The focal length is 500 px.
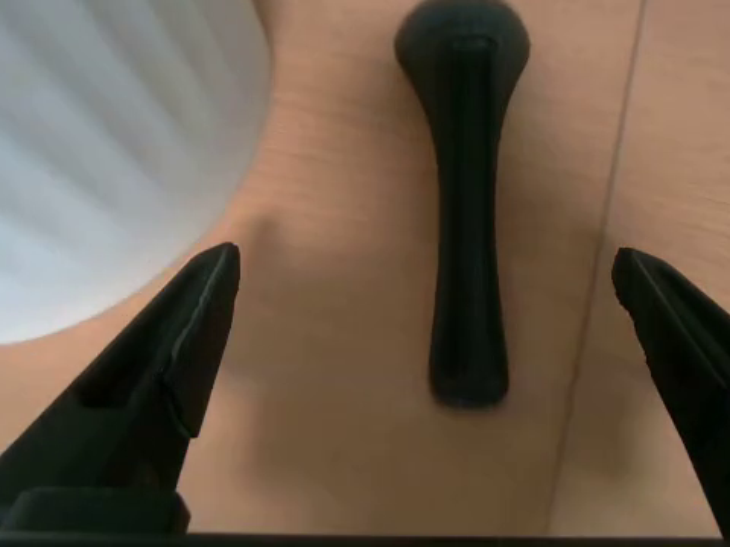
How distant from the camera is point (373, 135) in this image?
183 mm

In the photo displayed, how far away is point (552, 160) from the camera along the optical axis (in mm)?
174

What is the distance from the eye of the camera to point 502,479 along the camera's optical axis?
14.2cm

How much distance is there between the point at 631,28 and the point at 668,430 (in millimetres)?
156

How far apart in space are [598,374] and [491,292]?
0.04 meters

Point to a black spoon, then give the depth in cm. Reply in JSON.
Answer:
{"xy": [464, 213], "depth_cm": 16.3}

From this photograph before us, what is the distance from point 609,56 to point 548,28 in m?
0.03

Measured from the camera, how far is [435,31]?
0.577 ft

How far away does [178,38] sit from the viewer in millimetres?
143

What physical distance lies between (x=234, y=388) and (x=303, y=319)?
29 millimetres

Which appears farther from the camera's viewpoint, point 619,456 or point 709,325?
point 619,456

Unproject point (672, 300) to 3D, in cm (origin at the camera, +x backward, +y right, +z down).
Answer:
(-10.6, 6.8, 0.6)

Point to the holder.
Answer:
[61, 152]

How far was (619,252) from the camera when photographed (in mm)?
132

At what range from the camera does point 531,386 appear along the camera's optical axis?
149 mm

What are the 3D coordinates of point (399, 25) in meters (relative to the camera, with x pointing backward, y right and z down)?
(-0.192, 0.014, -0.097)

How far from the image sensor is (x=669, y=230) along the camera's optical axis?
16.0 centimetres

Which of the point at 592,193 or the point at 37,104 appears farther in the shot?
the point at 592,193
